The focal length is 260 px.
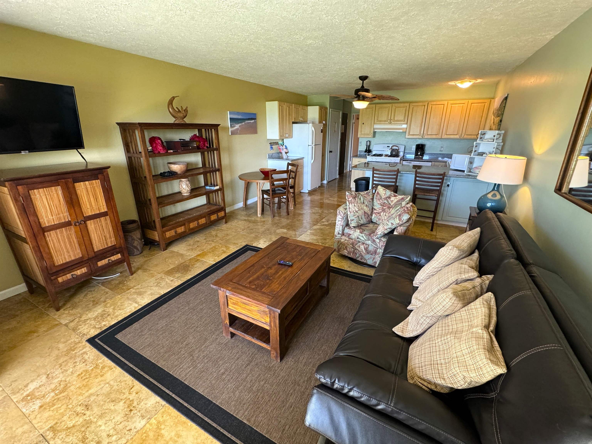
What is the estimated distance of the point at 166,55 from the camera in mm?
3195

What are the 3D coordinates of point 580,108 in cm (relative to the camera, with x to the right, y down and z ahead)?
(198, -79, 179)

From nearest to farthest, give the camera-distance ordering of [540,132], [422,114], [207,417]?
[207,417] < [540,132] < [422,114]

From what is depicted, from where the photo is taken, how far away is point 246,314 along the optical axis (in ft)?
6.09

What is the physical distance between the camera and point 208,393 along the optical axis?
1.63 metres

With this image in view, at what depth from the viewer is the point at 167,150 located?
3422mm

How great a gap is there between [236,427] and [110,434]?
687mm

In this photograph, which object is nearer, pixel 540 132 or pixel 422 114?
pixel 540 132

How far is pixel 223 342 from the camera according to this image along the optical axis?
203 centimetres

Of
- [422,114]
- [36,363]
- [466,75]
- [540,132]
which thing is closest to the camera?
[36,363]

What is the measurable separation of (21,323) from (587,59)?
195 inches

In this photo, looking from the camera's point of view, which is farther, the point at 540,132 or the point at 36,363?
the point at 540,132

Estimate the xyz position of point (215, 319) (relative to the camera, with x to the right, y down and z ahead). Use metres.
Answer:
(-0.71, 0.86, 2.26)

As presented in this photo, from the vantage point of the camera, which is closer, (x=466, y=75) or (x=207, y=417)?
(x=207, y=417)

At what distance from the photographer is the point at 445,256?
5.82ft

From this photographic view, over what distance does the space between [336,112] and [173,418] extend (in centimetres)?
759

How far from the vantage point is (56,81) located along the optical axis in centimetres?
257

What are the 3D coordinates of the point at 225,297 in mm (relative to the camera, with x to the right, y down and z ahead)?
(-519, 554, 1896)

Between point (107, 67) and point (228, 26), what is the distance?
5.56 feet

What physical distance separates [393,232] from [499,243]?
120 centimetres

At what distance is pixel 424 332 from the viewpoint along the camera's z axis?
4.50 ft

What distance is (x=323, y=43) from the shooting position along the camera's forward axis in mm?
2697

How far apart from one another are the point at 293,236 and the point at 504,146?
3.51 metres
